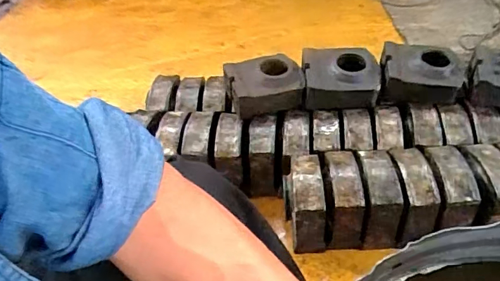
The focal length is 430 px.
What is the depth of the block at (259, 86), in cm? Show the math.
Edges: (227, 92), (304, 76)
Physical size ≈ 20.3 cm
Size in the image = √((304 - 227)² + (92 - 76)²) = 79 px
Distance from the camera = focal length · physical size / size in the image = 430 · 20.3 / 79 = 110.5 cm
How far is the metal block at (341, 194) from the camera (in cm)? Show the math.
Edges: (343, 151), (347, 248)
Physical size ≈ 22.1 cm
Size in the image = √((347 - 343)² + (248 - 151)²) = 97 px
Distance from the camera = focal length · physical size / size in the image = 430 · 22.1 / 97 = 98.0 cm
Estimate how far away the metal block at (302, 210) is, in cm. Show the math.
Edges: (300, 155), (310, 252)
Physical size ≈ 22.2 cm
Size in the image = √((310 - 300)² + (252 - 155)²) = 98 px
Distance from the camera = focal length · physical size / size in the image = 430 · 22.2 / 98 = 97.4 cm
